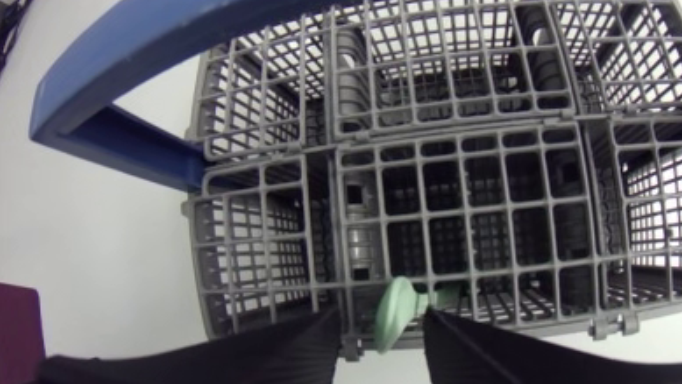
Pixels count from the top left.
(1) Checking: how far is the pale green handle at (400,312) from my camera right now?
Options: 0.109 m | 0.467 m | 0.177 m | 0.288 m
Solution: 0.109 m
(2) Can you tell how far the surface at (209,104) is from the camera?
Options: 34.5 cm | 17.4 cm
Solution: 17.4 cm
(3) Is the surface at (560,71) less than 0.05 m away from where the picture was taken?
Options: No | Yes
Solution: No
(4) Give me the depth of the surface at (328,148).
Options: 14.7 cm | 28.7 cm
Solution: 14.7 cm
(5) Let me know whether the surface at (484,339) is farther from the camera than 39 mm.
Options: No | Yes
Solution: Yes
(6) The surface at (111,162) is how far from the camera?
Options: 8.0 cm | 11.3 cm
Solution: 11.3 cm
